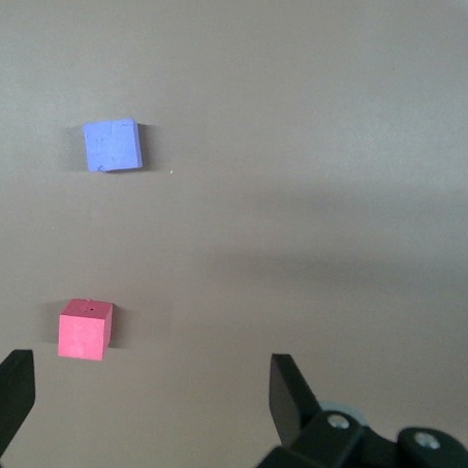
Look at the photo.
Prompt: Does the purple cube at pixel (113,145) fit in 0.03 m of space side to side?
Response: no

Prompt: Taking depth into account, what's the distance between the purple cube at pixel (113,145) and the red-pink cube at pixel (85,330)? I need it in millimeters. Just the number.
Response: 243

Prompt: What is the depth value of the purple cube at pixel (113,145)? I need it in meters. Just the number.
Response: 0.49

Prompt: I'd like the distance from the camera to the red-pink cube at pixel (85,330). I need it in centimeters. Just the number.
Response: 53

